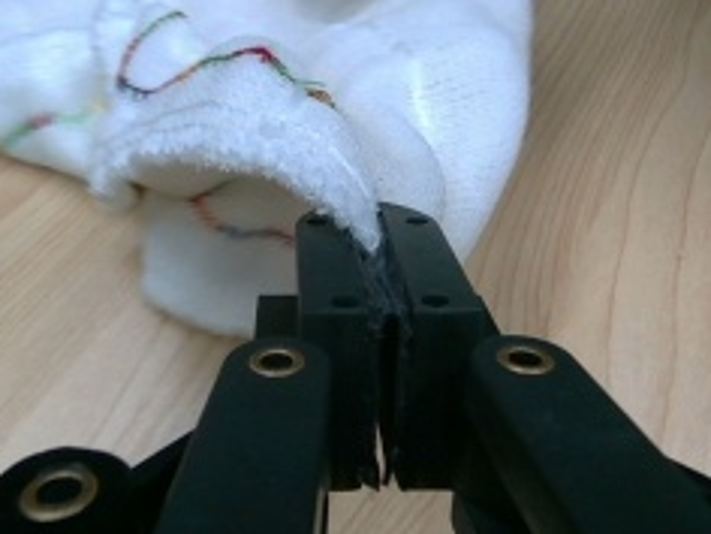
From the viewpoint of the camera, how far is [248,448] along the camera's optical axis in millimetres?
61

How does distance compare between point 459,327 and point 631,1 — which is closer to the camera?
point 459,327

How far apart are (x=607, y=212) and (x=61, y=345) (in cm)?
16.1

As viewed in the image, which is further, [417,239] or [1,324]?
[1,324]

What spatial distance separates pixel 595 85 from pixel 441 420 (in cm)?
18.1

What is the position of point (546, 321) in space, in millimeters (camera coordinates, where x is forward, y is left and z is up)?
(180, -51, -15)

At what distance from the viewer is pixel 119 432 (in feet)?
0.523

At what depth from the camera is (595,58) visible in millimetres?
238

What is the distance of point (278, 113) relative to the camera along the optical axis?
10.6 cm

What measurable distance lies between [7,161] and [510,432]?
0.645 ft

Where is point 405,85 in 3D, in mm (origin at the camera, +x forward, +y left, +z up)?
(135, -10, 37)

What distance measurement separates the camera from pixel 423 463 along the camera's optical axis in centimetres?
8.7

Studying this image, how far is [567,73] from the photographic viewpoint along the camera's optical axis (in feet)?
0.764

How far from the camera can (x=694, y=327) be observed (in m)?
0.180

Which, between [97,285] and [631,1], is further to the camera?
[631,1]

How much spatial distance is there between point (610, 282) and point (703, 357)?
0.030 meters

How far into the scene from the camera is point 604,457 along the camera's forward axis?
0.062 metres

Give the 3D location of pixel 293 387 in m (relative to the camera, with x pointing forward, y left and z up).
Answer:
(0.070, 0.007, -0.013)

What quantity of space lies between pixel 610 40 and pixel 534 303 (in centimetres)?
11.8

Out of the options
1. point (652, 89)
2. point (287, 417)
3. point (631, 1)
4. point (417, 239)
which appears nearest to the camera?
point (287, 417)

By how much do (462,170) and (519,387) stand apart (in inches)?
2.57

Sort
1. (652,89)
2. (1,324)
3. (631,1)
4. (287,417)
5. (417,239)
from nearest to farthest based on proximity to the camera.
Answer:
(287,417) < (417,239) < (1,324) < (652,89) < (631,1)

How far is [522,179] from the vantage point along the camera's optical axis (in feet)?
0.677
